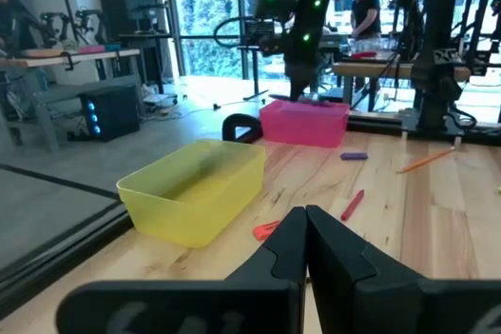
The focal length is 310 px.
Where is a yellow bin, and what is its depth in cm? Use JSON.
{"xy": [188, 192], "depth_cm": 47.4}
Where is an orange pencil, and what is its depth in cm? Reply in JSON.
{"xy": [422, 162], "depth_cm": 56.7}
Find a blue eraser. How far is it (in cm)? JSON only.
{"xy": [349, 156], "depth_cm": 59.2}
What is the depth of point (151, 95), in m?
3.976
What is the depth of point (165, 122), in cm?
361.7
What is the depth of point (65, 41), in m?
2.879
